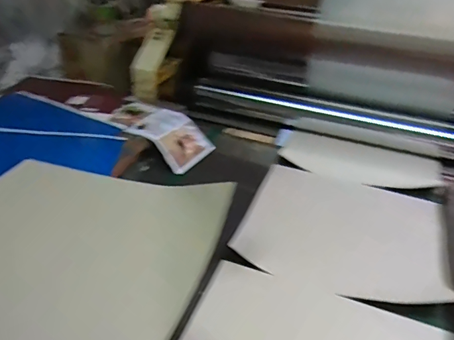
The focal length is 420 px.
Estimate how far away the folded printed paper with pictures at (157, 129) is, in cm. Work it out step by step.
Edge pixels: (126, 102), (200, 161)
True size ≈ 27.8 cm
Size in pixels = √((200 - 126)² + (161 - 102)²) = 95 px
Distance = focal length × true size / size in pixels = 420 × 27.8 / 95 = 122.9 cm
